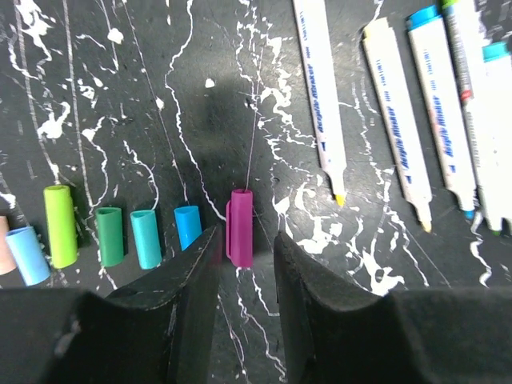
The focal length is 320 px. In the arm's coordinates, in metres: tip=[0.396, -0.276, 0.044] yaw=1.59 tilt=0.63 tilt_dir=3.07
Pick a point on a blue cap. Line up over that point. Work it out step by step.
Blue cap: at (22, 240)
Going straight down, the gripper lands at: (245, 223)
Error right in the picture ≈ -0.117 m
Error up in the picture ≈ -0.008 m
Picture right, in the arm's axes = (cos(yaw), sin(yaw)) = (cos(1.59), sin(1.59)) = (-0.019, 1.000)
Picture up, in the arm's axes = (-sin(yaw), cos(yaw)) = (-1.000, -0.019)
Move = error right × picture right + error up × picture up = -0.117 × (-0.019, 1.000) + (-0.008) × (-1.000, -0.019) = (0.010, -0.117) m
New position = tip + move = (0.396, -0.276) + (0.010, -0.117) = (0.406, -0.393) m
Length of the move = √(0.010² + (-0.117)²) = 0.117 m
Lined up before moving (within 0.02 m)? 0.117 ≥ 0.02, so no
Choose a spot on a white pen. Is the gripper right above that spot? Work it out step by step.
White pen: at (314, 66)
Going straight down, the gripper lands at: (245, 223)
Error right in the picture ≈ 0.032 m
Error up in the picture ≈ 0.077 m
Picture right, in the arm's axes = (cos(yaw), sin(yaw)) = (cos(1.59), sin(1.59)) = (-0.019, 1.000)
Picture up, in the arm's axes = (-sin(yaw), cos(yaw)) = (-1.000, -0.019)
Move = error right × picture right + error up × picture up = 0.032 × (-0.019, 1.000) + 0.077 × (-1.000, -0.019) = (-0.078, 0.031) m
New position = tip + move = (0.396, -0.276) + (-0.078, 0.031) = (0.318, -0.245) m
Length of the move = √((-0.078)² + 0.031²) = 0.084 m
Lined up (within 0.02 m)? 0.084 ≥ 0.02, so no
